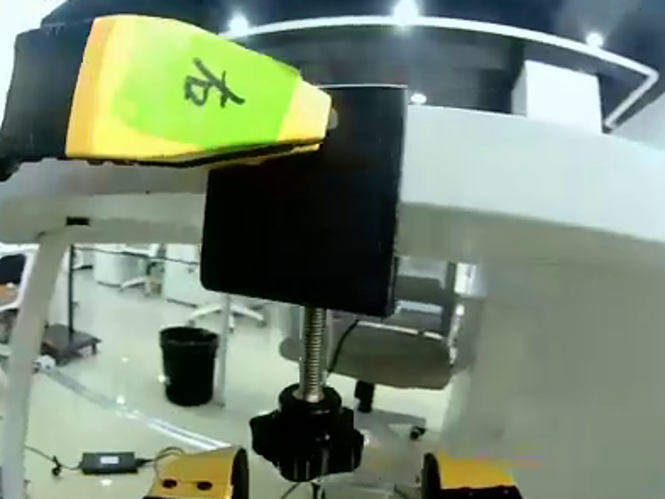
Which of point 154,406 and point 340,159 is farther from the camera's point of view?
point 154,406

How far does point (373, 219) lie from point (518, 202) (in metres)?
0.032

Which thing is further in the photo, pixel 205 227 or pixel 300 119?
pixel 205 227

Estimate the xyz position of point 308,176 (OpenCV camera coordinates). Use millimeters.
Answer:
(-5, -16, 80)

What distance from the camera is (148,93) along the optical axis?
4.7cm

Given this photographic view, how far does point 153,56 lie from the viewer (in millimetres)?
47

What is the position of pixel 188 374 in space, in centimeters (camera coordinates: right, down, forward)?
(-58.6, 49.6, 130.2)

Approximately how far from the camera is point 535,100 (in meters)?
2.622

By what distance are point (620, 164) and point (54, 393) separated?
5.631 feet

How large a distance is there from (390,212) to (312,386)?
2.50 inches

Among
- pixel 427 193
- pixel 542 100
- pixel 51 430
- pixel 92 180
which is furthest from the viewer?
pixel 542 100

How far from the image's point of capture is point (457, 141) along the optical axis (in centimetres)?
7.4

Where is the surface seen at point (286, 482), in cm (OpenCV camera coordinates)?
(-14.0, 68.1, 88.4)

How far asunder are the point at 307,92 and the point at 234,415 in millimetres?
1451

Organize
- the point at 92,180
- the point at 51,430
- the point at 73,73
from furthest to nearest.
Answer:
1. the point at 51,430
2. the point at 92,180
3. the point at 73,73

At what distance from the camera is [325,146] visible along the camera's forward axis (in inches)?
3.10

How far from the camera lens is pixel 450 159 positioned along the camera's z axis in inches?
2.91

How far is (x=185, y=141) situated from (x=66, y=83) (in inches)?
1.20

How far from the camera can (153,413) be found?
116.1 centimetres

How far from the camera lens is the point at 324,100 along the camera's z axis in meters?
0.070

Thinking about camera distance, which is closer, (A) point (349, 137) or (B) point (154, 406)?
(A) point (349, 137)

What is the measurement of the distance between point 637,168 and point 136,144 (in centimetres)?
10.5

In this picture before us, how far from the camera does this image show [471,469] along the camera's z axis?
79 mm
